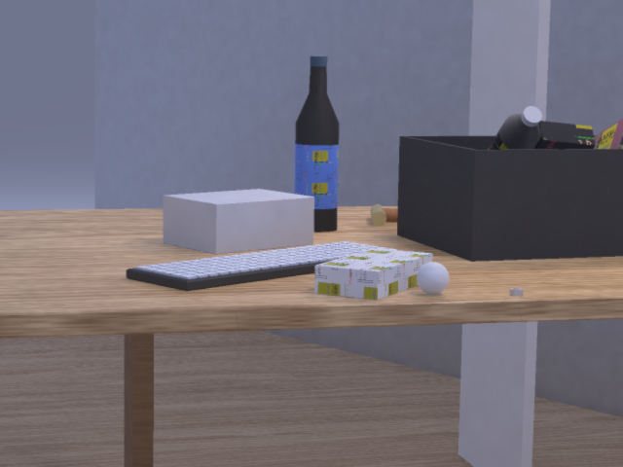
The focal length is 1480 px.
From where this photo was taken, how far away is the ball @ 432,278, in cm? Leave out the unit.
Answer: 194
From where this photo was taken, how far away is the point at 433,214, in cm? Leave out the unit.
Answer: 239
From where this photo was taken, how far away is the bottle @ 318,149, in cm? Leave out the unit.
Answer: 254
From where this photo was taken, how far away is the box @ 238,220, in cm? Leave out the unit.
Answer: 230
